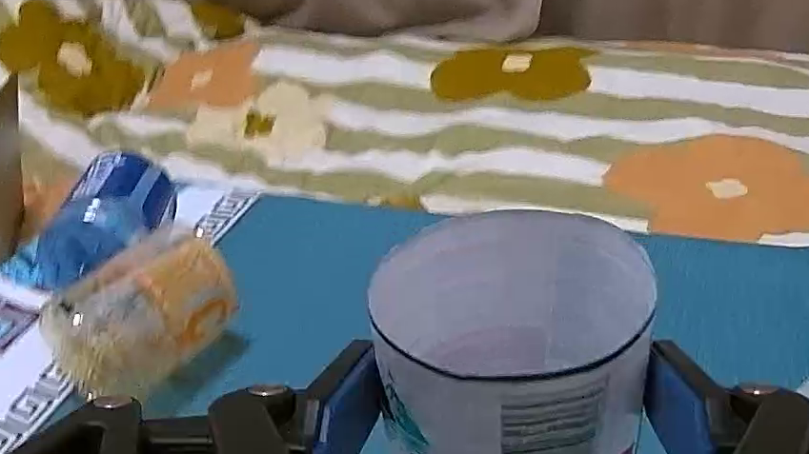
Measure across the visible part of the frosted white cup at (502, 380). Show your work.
Actual size ~ 4.6 cm
Edge pixels: (382, 380), (643, 380)
Apparent size = 643 - 382 = 261 px
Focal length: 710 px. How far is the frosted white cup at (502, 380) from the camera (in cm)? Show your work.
Depth = focal length * actual size / apparent size = 710 * 4.6 / 261 = 12.5 cm
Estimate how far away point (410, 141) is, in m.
0.971
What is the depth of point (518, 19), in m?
1.284
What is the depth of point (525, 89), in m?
1.067
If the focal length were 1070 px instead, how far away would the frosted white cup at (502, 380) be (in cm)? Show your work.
Depth = focal length * actual size / apparent size = 1070 * 4.6 / 261 = 18.9 cm
